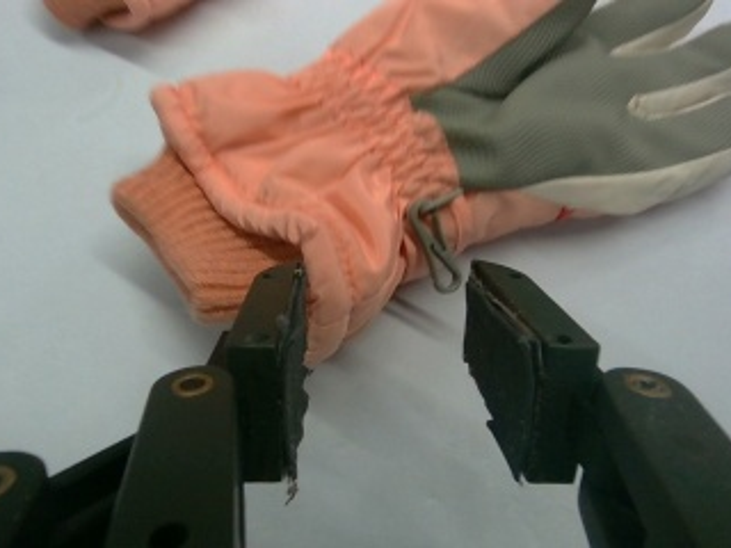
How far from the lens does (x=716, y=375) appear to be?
155 millimetres

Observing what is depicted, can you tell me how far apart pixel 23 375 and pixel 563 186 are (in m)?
0.174

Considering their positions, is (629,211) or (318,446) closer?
(318,446)

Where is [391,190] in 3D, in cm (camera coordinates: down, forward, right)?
(-2.2, 13.3, 0.7)

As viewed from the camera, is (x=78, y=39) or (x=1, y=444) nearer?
(x=1, y=444)

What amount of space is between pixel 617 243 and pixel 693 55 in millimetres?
73

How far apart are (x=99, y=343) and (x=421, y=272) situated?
0.337 feet

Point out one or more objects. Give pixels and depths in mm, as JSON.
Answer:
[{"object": "small metal clip", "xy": [437, 252], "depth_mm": 145}]

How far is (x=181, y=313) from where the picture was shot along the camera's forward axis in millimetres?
156

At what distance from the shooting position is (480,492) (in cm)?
13.7

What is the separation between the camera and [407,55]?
0.503ft

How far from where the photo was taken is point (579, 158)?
154mm

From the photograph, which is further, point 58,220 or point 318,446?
point 58,220

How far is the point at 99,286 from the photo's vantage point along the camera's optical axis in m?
0.159

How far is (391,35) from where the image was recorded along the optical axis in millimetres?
154

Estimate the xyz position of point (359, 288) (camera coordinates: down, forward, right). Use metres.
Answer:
(0.003, 0.115, -0.001)

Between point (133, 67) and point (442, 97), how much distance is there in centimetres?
13.9

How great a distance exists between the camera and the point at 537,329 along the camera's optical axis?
77 millimetres
